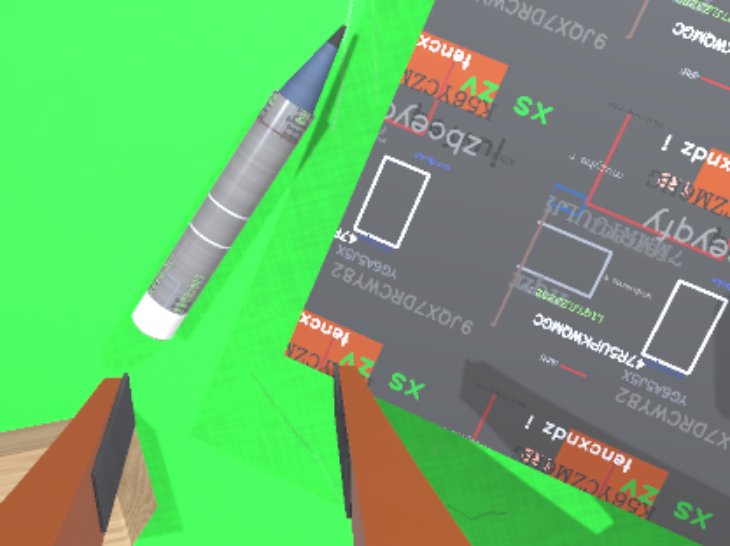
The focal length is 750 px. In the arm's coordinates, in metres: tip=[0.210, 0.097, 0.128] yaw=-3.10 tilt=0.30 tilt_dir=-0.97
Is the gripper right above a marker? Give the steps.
Marker: pixel (235, 195)
Where the gripper would land: (305, 274)
Gap right in the image ≈ -0.014 m
Gap up in the image ≈ 0.022 m
Image right, in the arm's axes = (cos(yaw), sin(yaw)) = (cos(-3.10), sin(-3.10)) = (-0.999, -0.042)
Image up, in the arm's axes = (-sin(yaw), cos(yaw)) = (0.042, -0.999)
Move = gap right × image right + gap up × image up = -0.014 × (-0.999, -0.042) + 0.022 × (0.042, -0.999) = (0.015, -0.021) m
Goal = tip + move = (0.210, 0.097) + (0.015, -0.021) = (0.225, 0.076) m
Distance to move = √(0.015² + (-0.021)²) = 0.026 m
Lined up (within 0.02 m)? 0.026 ≥ 0.02, so no
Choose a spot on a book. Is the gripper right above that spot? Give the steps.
Book: pixel (639, 163)
Where the gripper would land: (305, 274)
Gap right in the image ≈ 0.073 m
Gap up in the image ≈ 0.027 m
Image right, in the arm's axes = (cos(yaw), sin(yaw)) = (cos(-3.10), sin(-3.10)) = (-0.999, -0.042)
Image up, in the arm's axes = (-sin(yaw), cos(yaw)) = (0.042, -0.999)
Move = gap right × image right + gap up × image up = 0.073 × (-0.999, -0.042) + 0.027 × (0.042, -0.999) = (-0.072, -0.030) m
Goal = tip + move = (0.210, 0.097) + (-0.072, -0.030) = (0.138, 0.067) m
Distance to move = √((-0.072)² + (-0.030)²) = 0.078 m
Lined up (within 0.02 m)? 0.078 ≥ 0.02, so no
